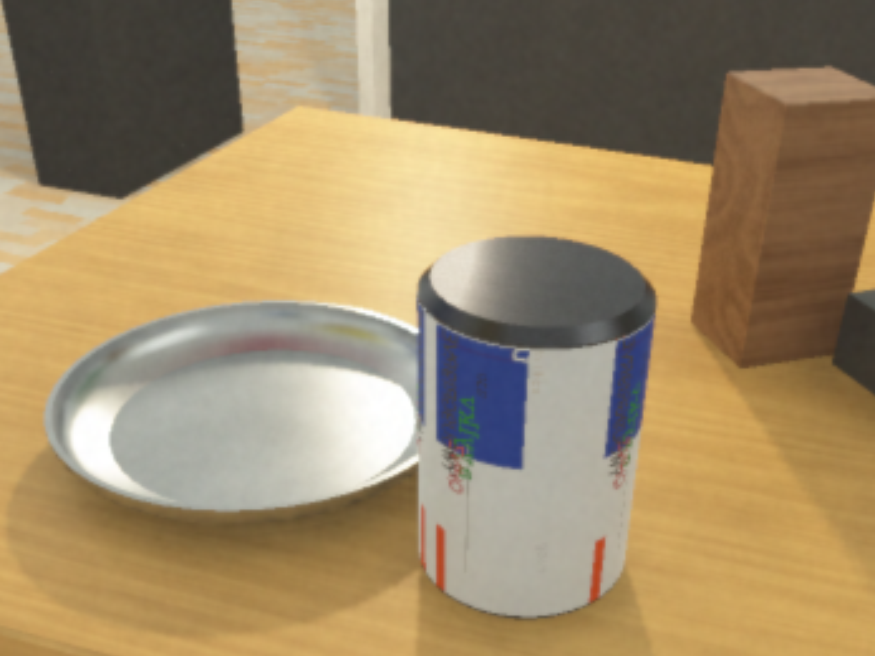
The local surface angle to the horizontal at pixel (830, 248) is 90 deg.
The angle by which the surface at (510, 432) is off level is 90 deg.
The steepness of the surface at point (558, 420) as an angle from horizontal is 90 deg.
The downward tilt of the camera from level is 27 deg.
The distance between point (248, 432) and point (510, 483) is 6.3 inches.
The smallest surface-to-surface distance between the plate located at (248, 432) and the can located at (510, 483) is 0.6 inches.
